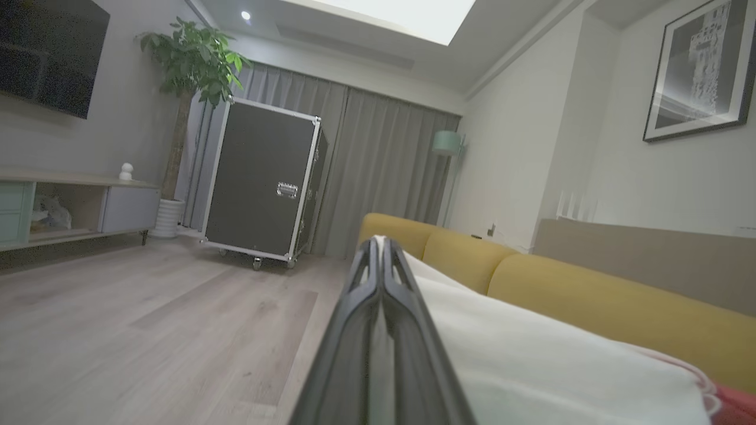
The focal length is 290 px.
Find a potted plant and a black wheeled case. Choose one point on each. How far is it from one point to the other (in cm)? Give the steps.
Potted plant: at (195, 59), depth ~ 233.7 cm
Black wheeled case: at (259, 182), depth ~ 224.4 cm
Gap across the image ~ 120.1 cm
Depth gap = 233.7 - 224.4 = 9.3 cm
Straight-line distance = sqrt(gap across the image**2 + depth gap**2) = sqrt(120.1**2 + 9.3**2) = 120.5 cm
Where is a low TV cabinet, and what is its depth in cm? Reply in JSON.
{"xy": [71, 201], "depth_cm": 174.7}
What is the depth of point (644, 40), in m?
1.50
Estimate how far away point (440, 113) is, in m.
3.52
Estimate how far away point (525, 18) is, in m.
2.11
